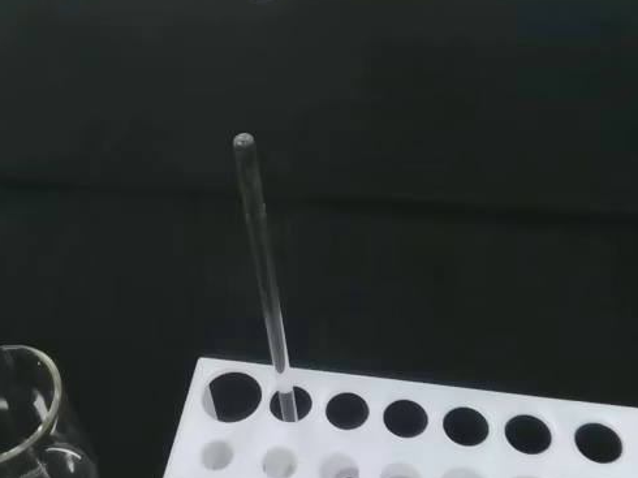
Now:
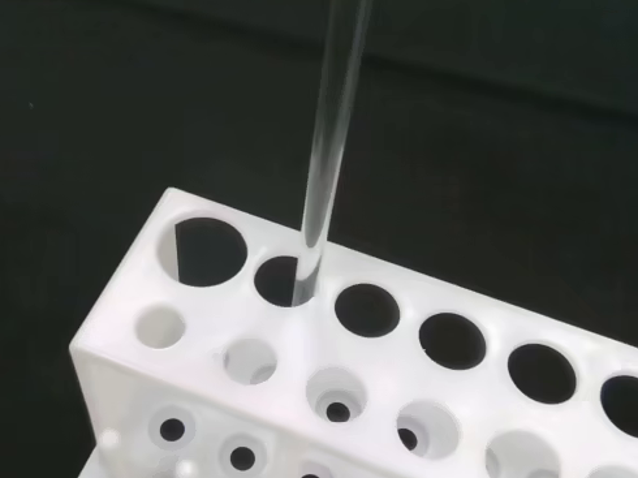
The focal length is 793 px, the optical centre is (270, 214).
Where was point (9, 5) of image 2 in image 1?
[72, 208]
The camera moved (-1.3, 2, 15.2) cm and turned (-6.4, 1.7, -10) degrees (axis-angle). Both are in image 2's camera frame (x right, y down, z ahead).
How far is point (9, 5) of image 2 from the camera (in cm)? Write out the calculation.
Match in image 1: (72, 208)
Lens distortion: small
Corrected for the turn = (72, 208) rotated by (6.4, -1.7, 10) degrees = (57, 82)
Parallax in y = 82 - 5 = 77 px
Pixels from centre = 82 - 214 = -132 px
Depth = (focal length · move down - pixels from centre · move ahead) / parallax = (793 · 2 - (-132) · 15.2) / 77 = (1586 - (-2006.4)) / 77 = 3592.4 / 77 = 46.7 cm
